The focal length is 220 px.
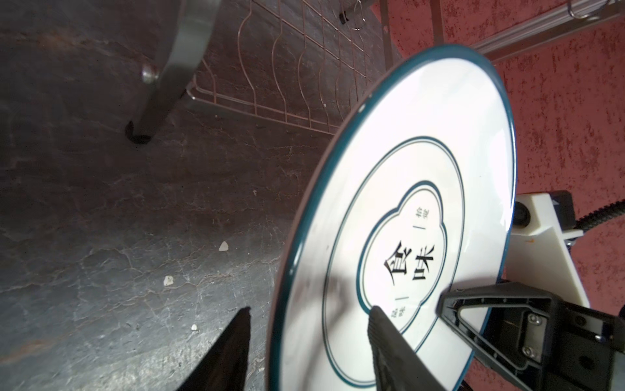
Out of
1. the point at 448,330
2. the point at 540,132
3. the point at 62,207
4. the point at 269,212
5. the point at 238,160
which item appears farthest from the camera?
the point at 540,132

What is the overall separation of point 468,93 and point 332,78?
0.910 feet

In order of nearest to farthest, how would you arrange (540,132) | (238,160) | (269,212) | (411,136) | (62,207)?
(411,136)
(62,207)
(238,160)
(269,212)
(540,132)

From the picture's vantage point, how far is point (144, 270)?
0.159 m

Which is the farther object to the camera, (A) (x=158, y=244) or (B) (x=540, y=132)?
(B) (x=540, y=132)

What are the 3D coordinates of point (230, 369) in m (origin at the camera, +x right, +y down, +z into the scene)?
(-0.026, 0.054, 0.072)

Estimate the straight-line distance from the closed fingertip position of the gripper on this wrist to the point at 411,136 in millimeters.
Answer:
90

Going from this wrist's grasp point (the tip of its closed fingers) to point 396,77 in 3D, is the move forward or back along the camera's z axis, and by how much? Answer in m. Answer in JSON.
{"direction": "back", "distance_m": 0.018}

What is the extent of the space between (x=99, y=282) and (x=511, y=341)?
11.37 inches

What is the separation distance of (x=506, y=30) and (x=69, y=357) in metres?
0.953

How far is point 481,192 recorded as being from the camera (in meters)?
0.153

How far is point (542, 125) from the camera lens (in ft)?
1.794

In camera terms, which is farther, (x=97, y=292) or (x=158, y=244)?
(x=158, y=244)

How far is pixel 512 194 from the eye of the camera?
16.6 centimetres

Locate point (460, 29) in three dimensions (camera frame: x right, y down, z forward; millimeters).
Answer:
(402, -412, 587)

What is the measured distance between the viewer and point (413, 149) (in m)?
0.108

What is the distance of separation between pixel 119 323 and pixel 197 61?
6.54 inches

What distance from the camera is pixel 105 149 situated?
0.149 meters

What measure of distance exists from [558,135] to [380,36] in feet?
1.585

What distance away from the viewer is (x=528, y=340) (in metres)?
0.156

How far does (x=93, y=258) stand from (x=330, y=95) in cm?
32.9

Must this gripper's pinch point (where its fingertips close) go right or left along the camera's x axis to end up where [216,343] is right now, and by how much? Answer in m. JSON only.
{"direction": "left", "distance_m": 0.032}

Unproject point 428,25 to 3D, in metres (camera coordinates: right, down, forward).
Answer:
(0.308, -0.410, 0.572)

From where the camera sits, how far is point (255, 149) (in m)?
0.239

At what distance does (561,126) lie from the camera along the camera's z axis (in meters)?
0.525

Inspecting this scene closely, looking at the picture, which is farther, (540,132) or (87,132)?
(540,132)

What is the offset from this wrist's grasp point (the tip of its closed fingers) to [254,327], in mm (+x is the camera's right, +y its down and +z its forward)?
(-57, 75, 126)
